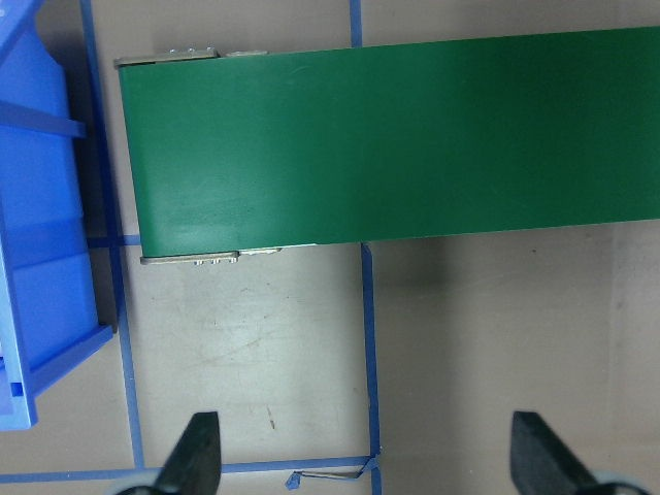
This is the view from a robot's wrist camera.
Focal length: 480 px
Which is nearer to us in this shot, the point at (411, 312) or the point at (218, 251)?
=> point at (218, 251)
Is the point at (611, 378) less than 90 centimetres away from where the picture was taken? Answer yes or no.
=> yes
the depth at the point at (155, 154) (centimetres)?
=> 37.7
